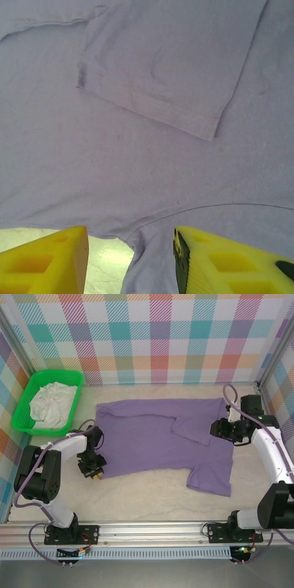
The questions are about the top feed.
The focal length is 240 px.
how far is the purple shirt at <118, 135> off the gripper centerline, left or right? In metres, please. 0.013m left.
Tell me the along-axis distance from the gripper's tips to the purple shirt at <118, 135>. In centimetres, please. About 20.1cm.
